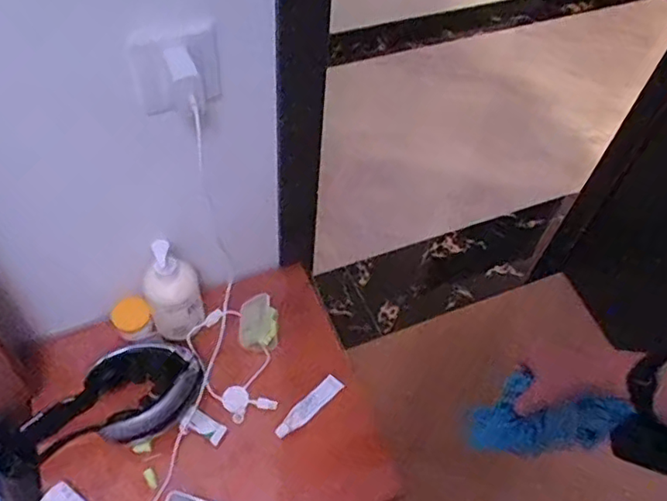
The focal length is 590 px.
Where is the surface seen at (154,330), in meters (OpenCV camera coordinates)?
(-0.268, 0.120, 0.876)

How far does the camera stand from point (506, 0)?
1.596 metres

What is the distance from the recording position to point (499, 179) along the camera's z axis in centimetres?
157.9

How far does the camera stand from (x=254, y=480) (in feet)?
2.555

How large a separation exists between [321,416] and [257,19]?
1.731 ft

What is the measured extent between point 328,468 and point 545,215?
957 mm

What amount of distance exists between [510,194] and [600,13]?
0.553 metres

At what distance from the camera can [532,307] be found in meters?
1.343

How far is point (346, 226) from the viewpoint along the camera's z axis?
1.613 m

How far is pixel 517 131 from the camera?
1598mm

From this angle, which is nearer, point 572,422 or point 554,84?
point 572,422

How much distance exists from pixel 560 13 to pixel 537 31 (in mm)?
88

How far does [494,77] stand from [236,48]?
3.527 ft

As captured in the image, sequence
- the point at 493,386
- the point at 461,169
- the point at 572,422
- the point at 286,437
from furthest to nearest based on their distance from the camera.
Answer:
the point at 461,169 > the point at 493,386 > the point at 286,437 > the point at 572,422

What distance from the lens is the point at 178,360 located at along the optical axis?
0.799 metres

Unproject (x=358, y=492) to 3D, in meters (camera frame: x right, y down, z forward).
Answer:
(0.034, 0.328, 0.799)

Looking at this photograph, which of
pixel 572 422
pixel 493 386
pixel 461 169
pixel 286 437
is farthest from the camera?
pixel 461 169

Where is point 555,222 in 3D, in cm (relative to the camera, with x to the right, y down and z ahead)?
(55.0, -6.8, 146.1)

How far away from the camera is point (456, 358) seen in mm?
1272

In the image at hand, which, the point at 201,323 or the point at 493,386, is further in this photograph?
the point at 493,386

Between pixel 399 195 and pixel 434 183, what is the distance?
98mm

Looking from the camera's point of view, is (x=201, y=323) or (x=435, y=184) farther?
(x=435, y=184)

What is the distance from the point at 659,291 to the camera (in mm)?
1239
